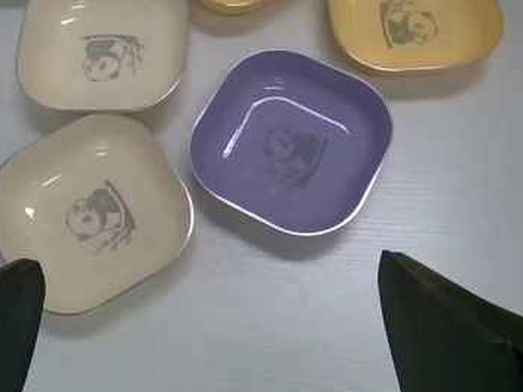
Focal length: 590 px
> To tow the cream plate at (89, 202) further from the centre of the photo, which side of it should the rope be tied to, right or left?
Left
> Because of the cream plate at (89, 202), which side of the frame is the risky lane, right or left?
Left
